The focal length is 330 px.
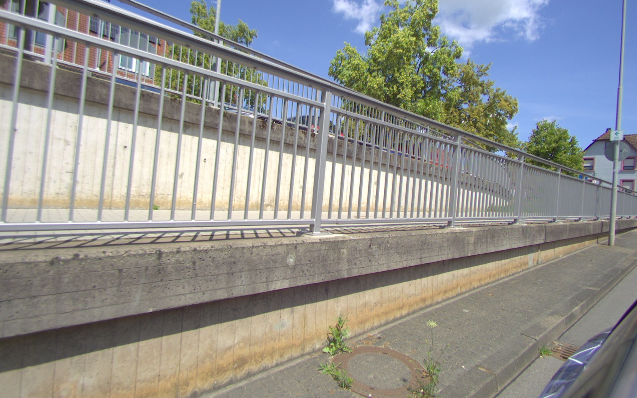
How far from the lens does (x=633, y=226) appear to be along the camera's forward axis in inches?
577

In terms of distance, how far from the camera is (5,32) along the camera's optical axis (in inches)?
61.3

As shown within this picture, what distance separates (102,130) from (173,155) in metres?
1.07

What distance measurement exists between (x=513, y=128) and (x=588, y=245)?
1616 cm

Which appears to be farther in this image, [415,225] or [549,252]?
[549,252]

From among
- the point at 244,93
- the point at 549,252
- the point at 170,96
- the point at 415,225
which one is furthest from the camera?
the point at 549,252

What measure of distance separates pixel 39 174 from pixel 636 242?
15052 mm

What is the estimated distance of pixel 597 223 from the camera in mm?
9364

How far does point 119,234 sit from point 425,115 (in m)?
3.28

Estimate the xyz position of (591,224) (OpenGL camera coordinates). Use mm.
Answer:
(7464, -754, -8876)

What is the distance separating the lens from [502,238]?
16.7 feet

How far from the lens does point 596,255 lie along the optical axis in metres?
7.79

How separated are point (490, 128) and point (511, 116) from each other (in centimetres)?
224

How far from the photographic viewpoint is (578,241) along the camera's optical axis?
8.51 meters

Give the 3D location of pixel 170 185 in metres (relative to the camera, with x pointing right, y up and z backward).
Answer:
(-2.37, 0.15, -5.41)

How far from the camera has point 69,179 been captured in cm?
463

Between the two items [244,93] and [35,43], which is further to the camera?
[244,93]

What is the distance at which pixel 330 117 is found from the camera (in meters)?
2.91

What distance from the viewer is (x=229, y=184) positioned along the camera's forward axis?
20.2ft

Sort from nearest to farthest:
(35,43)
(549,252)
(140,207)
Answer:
(35,43), (140,207), (549,252)

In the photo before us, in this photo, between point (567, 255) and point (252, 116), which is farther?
point (567, 255)

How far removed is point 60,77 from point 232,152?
176 inches

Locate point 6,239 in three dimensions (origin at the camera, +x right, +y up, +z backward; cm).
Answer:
(-174, -24, -186)
